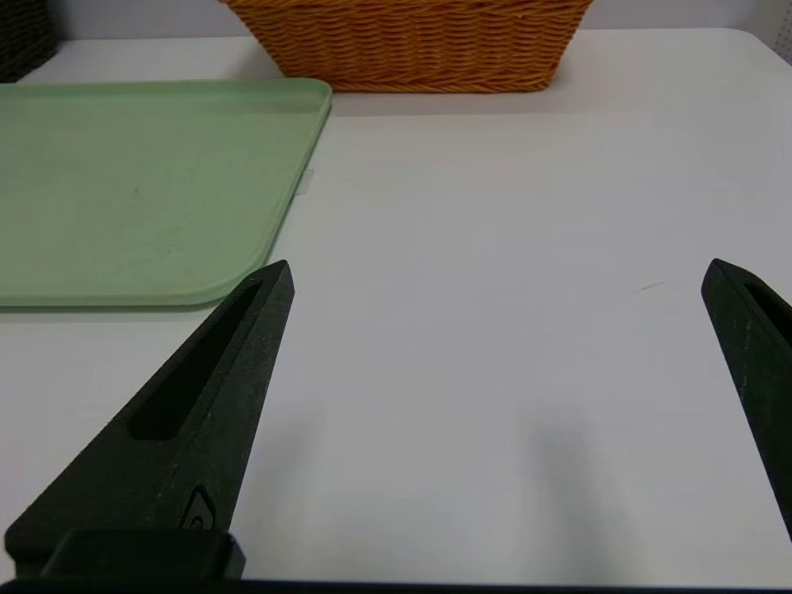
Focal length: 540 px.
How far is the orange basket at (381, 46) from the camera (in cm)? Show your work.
Physical size ~ 23.7 cm
Edge pixels: (263, 46), (566, 46)
Apparent size = 566 - 263 = 303 px
Distance = focal length * physical size / apparent size = 540 * 23.7 / 303 = 42.2 cm
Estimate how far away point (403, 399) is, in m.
0.218
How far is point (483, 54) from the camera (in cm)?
41.6
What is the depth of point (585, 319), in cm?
25.0
